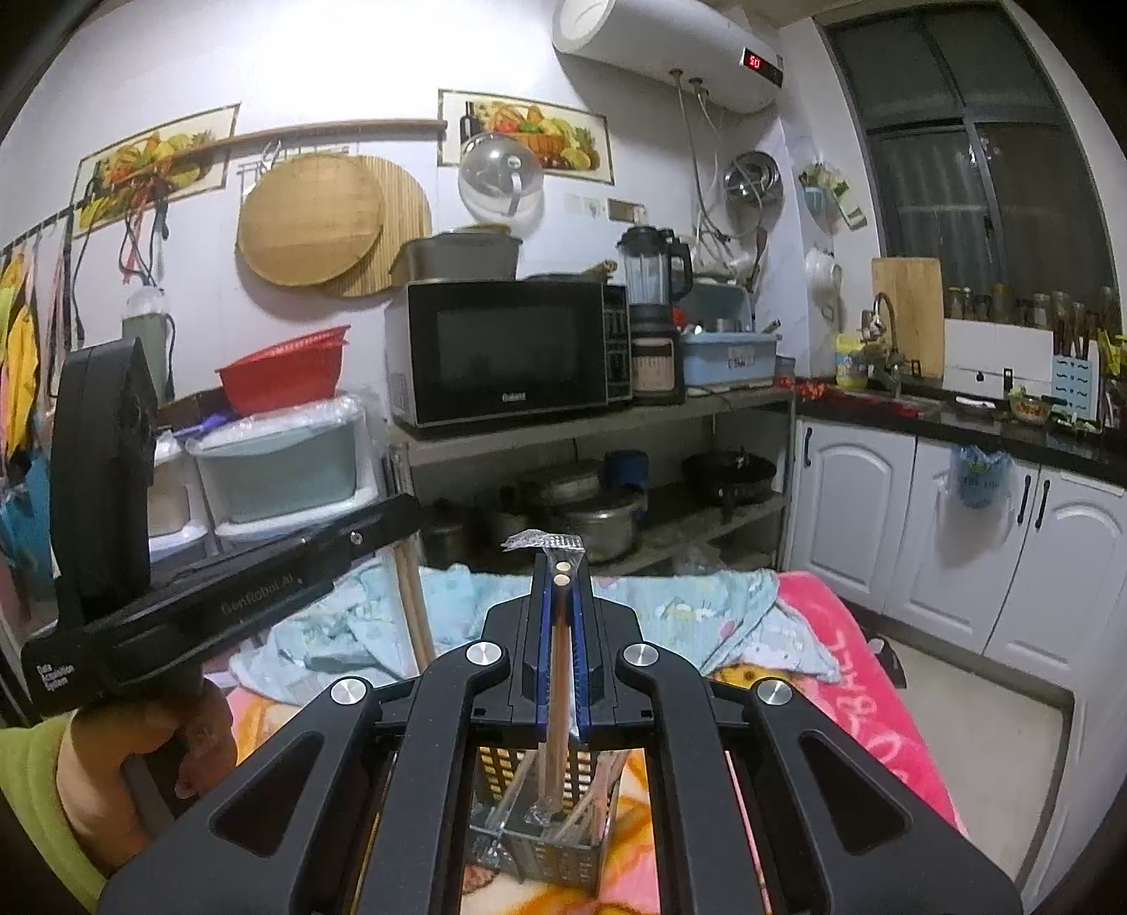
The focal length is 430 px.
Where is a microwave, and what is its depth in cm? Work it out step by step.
Pixel: (508, 352)
Edge pixels: (504, 280), (512, 427)
Size in pixels = √((512 − 504)² + (427 − 280)²) = 147 px
Physical size ≈ 27.7 cm
Distance = focal length × physical size / size in pixels = 430 × 27.7 / 147 = 81.0 cm
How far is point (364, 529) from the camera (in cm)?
15.2
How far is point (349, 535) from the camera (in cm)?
14.1
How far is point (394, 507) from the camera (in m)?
0.17
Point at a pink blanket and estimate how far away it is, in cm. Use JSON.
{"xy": [853, 697], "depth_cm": 33.6}
